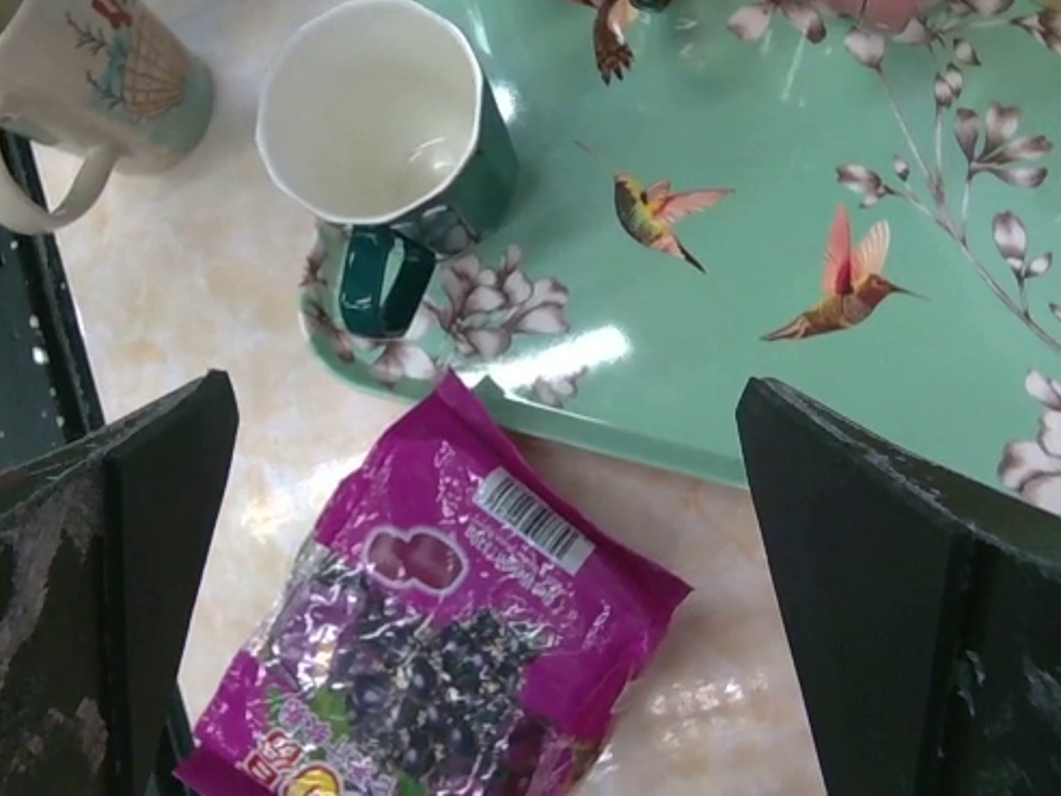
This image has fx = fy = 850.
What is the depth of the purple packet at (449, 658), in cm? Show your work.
Physical size ≈ 12.8 cm
Edges: (296, 566), (598, 747)
Size in the image = √((598 − 296)² + (747 − 566)²) = 352 px
Distance = focal length × physical size / size in the image = 850 × 12.8 / 352 = 30.9 cm
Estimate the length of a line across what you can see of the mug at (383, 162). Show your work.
Physical size ≈ 7.6 cm
Edges: (301, 204), (496, 106)
Size in the image = √((496 − 301)² + (204 − 106)²) = 218 px
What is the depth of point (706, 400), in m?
0.365
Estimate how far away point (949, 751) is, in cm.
8.2
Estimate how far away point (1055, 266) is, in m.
0.350
